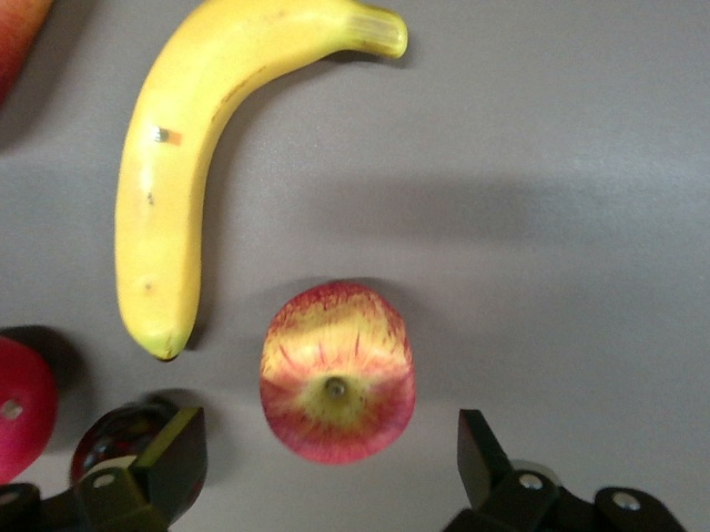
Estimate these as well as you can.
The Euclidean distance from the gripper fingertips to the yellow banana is 15.8 cm.
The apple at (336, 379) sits 2.0 cm from the gripper's fingertips.
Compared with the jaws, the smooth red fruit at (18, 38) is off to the left.
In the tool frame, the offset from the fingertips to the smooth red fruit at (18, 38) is 13.3 cm to the left, 15.8 cm up and 3.0 cm forward.
